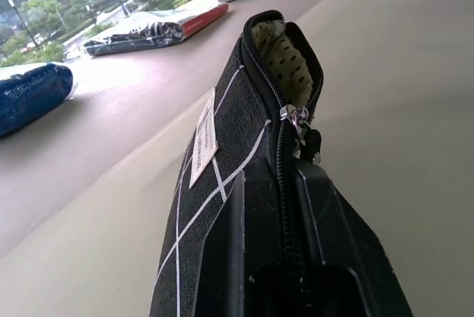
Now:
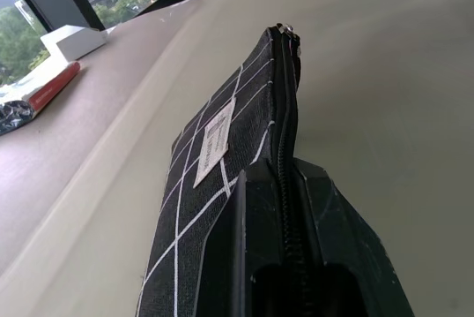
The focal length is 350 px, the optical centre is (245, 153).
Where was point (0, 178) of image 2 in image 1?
[146, 81]
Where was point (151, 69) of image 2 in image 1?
hidden
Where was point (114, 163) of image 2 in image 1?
hidden
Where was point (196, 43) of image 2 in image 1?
[341, 11]
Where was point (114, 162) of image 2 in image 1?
hidden
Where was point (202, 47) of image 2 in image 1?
[346, 15]
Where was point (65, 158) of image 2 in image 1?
[202, 79]
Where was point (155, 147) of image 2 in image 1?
hidden
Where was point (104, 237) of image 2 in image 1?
hidden
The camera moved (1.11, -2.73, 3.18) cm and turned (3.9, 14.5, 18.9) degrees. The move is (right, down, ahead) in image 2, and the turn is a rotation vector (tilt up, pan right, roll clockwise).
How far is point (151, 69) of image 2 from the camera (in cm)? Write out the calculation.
Match in image 1: hidden, so can't triangulate
Depth ≈ 45.5 cm
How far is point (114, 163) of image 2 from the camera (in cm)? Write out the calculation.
Match in image 1: hidden, so can't triangulate
Depth ≈ 30.0 cm
